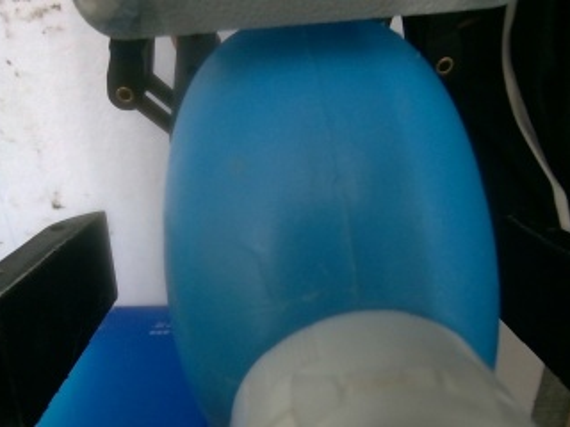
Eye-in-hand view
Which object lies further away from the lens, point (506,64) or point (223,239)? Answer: point (506,64)
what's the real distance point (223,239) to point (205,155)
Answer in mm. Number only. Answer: 18
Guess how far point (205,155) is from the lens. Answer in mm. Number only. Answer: 77
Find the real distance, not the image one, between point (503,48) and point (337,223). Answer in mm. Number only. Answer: 358
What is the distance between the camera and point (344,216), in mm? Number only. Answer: 59
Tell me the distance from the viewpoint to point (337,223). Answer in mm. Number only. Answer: 59
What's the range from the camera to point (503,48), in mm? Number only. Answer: 337
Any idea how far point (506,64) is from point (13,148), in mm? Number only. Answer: 392
